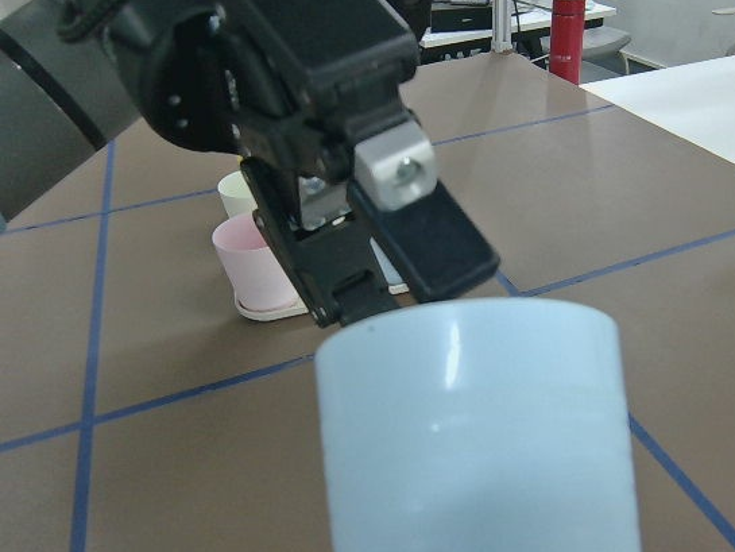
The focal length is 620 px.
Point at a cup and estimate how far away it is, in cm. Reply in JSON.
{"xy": [475, 420], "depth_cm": 13.1}
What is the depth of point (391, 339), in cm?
13.9
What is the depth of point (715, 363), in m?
0.529
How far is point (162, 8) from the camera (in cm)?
20.9
